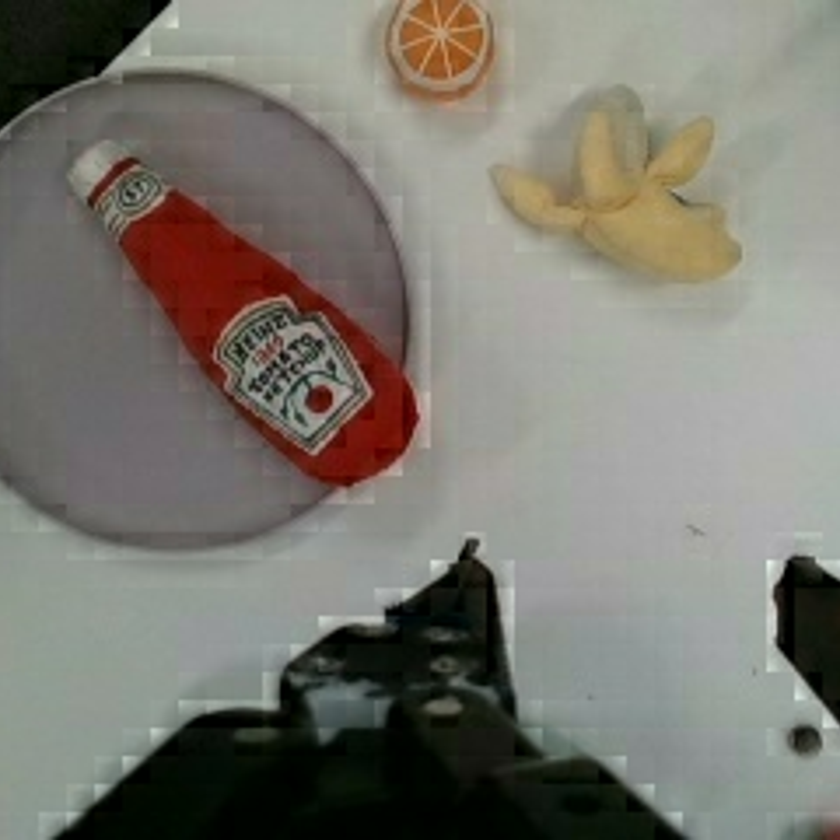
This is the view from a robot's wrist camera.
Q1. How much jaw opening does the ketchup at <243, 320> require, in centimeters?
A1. Probably around 5.8 centimeters.

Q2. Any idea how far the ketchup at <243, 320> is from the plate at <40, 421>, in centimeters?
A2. Best guess: 13.4 centimeters.

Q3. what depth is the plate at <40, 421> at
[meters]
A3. Its depth is about 0.554 meters.

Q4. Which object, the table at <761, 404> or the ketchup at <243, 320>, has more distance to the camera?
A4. The farther one is the table.

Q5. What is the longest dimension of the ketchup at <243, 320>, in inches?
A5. Maybe 8.7 inches.

